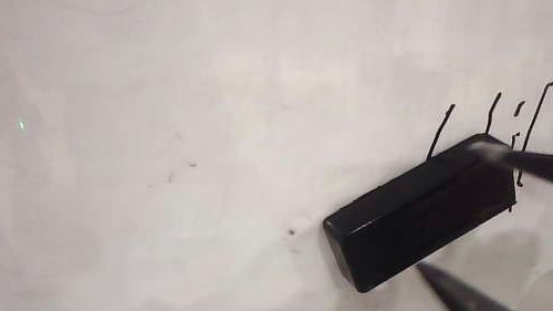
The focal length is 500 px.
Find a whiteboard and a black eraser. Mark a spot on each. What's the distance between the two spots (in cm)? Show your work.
Whiteboard: at (169, 162), depth ≈ 25.7 cm
Black eraser: at (423, 211), depth ≈ 30.9 cm
Difference across the image ≈ 14.1 cm
Depth difference = 30.9 − 25.7 = 5.2 cm
Straight-line distance = √(difference across the image² + depth difference²) = √(14.1² + 5.2²) = 15.0 cm
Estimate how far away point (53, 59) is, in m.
0.218
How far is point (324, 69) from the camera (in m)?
0.273
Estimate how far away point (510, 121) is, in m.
0.348
